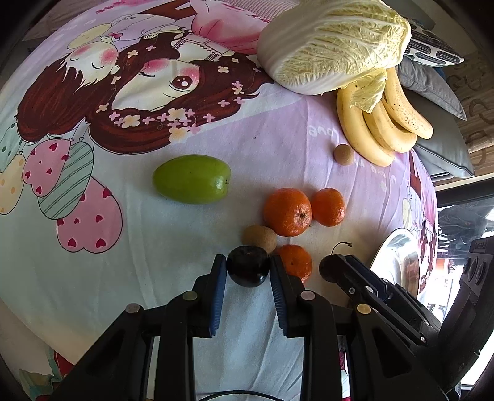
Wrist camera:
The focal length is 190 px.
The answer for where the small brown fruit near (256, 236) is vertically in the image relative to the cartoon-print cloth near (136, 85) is down.
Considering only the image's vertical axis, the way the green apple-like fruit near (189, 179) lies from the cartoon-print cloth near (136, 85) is down.
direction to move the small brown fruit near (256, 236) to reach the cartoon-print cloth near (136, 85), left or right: left
